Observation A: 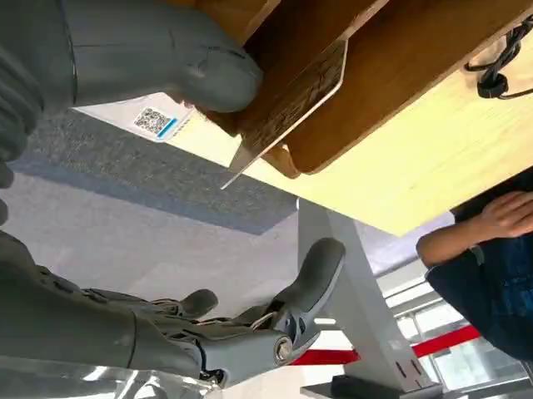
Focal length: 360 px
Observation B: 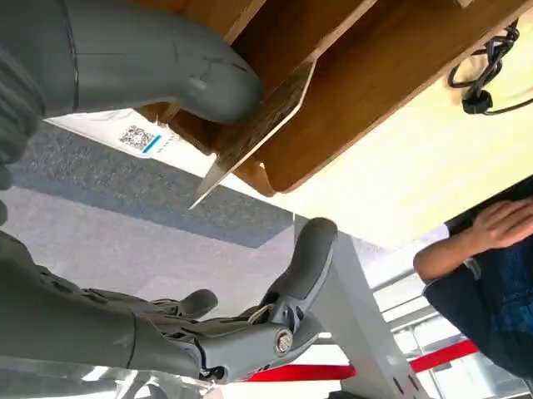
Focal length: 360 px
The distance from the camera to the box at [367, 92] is fifteen centimetres.
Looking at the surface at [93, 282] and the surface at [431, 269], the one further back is the surface at [93, 282].
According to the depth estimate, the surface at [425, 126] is thirty-seven centimetres from the camera.
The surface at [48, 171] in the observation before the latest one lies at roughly one hundred thirty-five centimetres from the camera.
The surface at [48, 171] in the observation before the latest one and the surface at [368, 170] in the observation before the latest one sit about one hundred thirty-three centimetres from each other.
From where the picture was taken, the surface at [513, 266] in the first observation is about seventy centimetres away.
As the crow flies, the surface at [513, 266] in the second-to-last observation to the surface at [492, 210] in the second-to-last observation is thirteen centimetres.
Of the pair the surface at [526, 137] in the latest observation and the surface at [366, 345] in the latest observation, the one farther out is the surface at [366, 345] in the latest observation.
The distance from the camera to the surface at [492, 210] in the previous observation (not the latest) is sixty-six centimetres.
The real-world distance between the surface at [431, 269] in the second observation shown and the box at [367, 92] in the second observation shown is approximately seventy-two centimetres.
